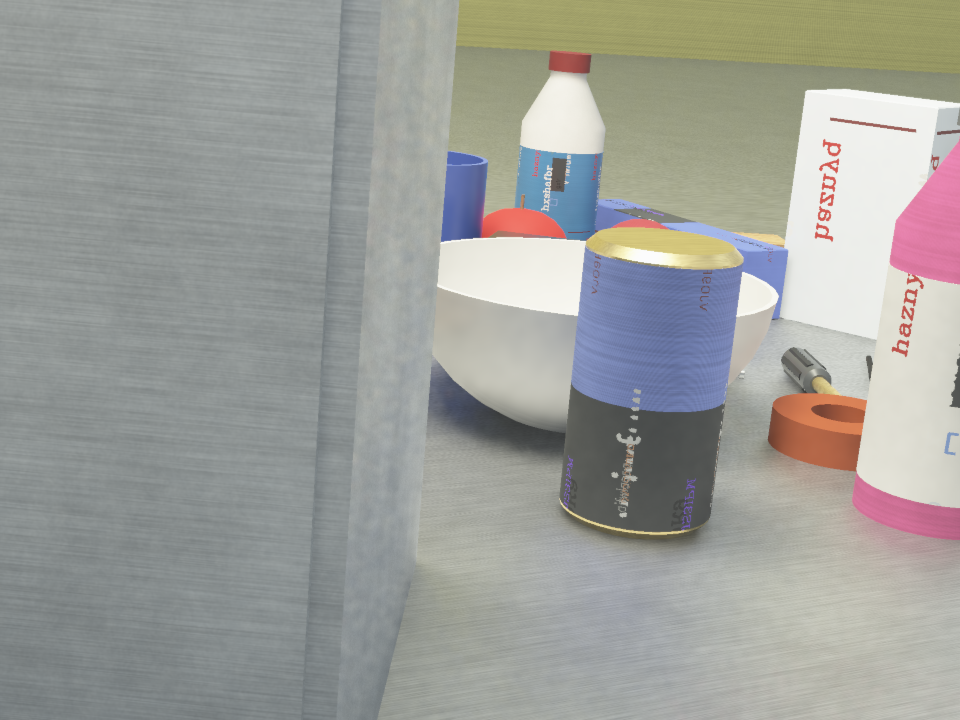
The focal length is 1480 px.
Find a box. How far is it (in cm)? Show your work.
Position in the image: (855, 200)
Edges: (852, 334), (885, 94)
Size in the image = sqrt((885 - 852)^2 + (334 - 94)^2) = 242 px
Real size ≈ 16.4 cm
Depth = focal length * real size / size in the image = 1480 * 16.4 / 242 = 100.3 cm
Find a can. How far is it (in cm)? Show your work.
Position in the image: (649, 381)
Edges: (627, 537), (667, 230)
Size in the image = sqrt((667 - 627)^2 + (537 - 230)^2) = 310 px
Real size ≈ 13.1 cm
Depth = focal length * real size / size in the image = 1480 * 13.1 / 310 = 62.5 cm
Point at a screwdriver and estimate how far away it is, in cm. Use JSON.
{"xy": [807, 372], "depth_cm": 85.7}
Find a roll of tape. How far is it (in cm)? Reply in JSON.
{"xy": [818, 429], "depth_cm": 73.4}
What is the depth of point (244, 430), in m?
0.319
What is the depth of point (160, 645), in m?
0.333
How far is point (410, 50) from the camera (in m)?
0.366
